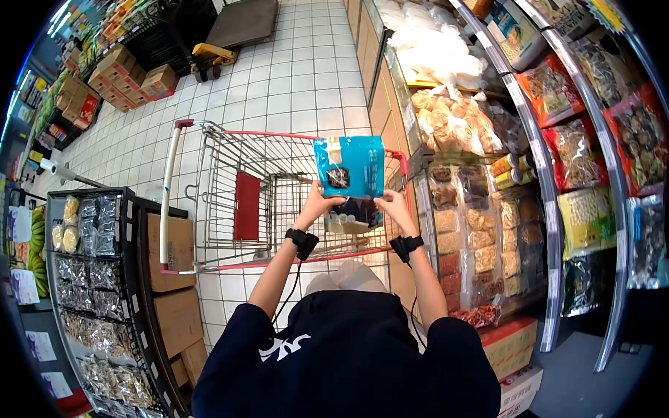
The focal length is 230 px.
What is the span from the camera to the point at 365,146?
22.73 inches

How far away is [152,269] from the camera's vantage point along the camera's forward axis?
38.38 inches

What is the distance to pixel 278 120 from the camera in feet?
5.608

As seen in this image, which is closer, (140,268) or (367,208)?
(367,208)

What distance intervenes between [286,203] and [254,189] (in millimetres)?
222

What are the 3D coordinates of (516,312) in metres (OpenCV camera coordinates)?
(0.773, 0.448, 0.647)

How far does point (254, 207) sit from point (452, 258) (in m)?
0.802

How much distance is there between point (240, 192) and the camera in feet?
2.648

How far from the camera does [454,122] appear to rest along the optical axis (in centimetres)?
69.9

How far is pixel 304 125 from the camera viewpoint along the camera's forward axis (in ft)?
5.494

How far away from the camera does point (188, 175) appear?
164.1cm

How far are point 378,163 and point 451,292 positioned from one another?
539 mm

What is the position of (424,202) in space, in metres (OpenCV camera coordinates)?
(0.319, -0.024, 0.755)

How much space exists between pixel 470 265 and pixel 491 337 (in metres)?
0.330

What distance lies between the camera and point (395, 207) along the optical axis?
21.03 inches

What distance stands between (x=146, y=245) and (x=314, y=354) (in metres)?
1.289

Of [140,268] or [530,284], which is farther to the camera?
[140,268]

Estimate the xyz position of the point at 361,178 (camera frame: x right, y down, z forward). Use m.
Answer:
(0.070, -0.081, 0.583)

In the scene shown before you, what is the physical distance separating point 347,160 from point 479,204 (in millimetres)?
557

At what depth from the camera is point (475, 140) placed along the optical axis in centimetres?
70.9
